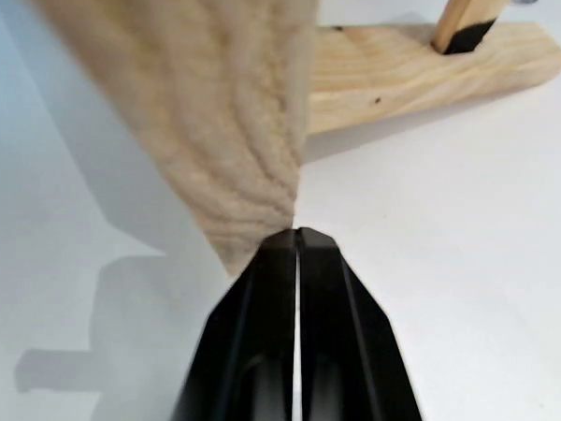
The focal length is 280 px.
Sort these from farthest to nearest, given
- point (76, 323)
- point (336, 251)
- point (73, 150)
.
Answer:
point (73, 150)
point (76, 323)
point (336, 251)

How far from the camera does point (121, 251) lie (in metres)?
0.126

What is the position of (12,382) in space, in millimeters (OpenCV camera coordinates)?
(-100, 64, 103)

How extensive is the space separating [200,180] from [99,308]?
3.31 inches

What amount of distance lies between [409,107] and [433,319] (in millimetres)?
106

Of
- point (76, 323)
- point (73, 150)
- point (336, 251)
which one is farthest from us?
point (73, 150)

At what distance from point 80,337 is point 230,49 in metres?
0.118

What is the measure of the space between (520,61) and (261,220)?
0.191 m

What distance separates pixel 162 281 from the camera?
0.120m

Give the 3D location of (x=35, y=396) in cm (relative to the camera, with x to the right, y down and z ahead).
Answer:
(-9.0, 6.8, 10.1)

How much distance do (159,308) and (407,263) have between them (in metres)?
0.112

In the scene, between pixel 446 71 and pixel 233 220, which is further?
pixel 446 71

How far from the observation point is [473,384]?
11.1cm

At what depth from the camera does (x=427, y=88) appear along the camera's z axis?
0.145m

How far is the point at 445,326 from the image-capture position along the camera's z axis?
0.121 meters

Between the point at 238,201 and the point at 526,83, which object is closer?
the point at 238,201

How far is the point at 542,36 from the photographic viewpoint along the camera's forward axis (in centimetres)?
18.8

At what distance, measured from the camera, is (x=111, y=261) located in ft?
0.408

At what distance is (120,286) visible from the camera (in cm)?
12.0

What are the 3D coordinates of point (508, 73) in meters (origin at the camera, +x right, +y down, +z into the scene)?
(0.132, -0.079, 0.164)

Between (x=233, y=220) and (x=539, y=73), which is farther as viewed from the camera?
(x=539, y=73)

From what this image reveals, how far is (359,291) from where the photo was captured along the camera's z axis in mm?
67
